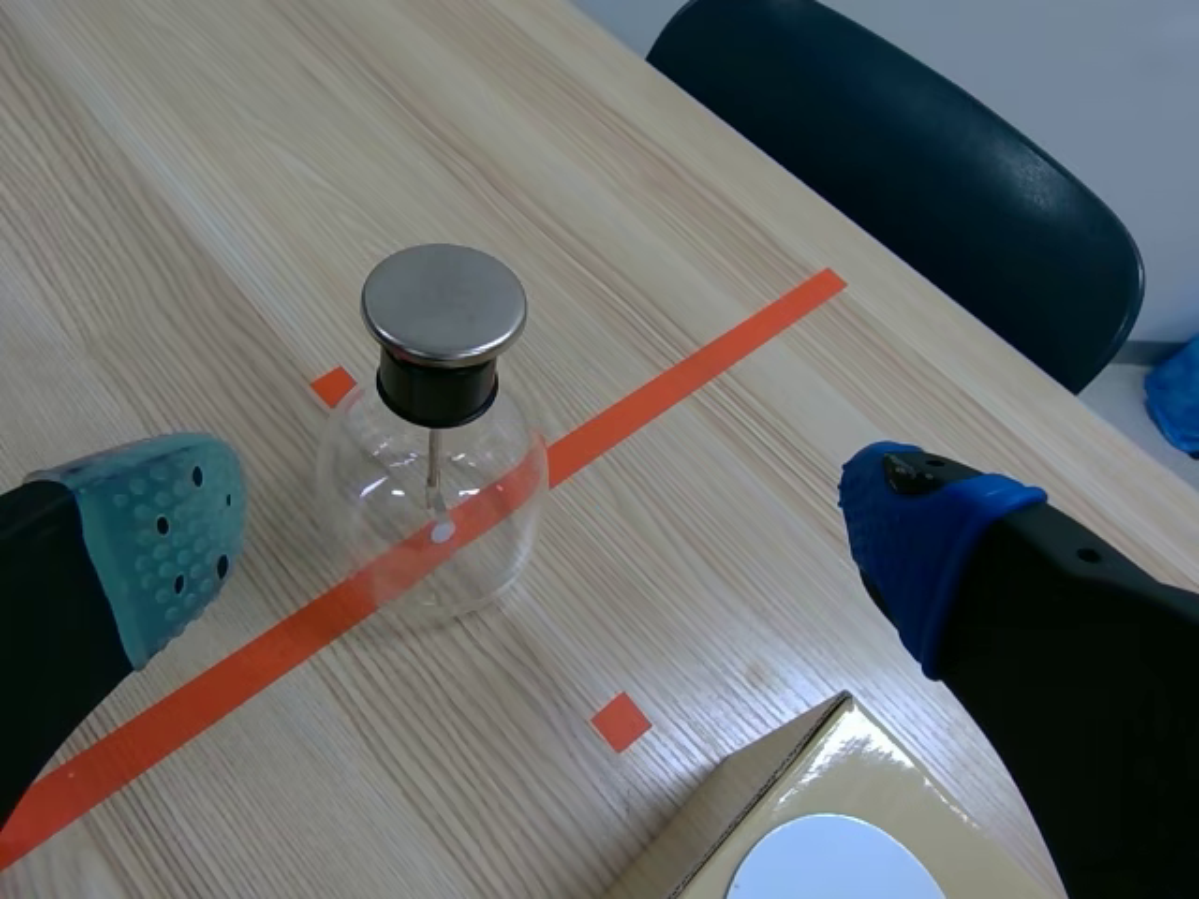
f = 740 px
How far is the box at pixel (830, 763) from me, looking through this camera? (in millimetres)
218mm.
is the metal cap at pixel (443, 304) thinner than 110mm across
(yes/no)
Yes.
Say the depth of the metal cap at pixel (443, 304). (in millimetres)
220mm.
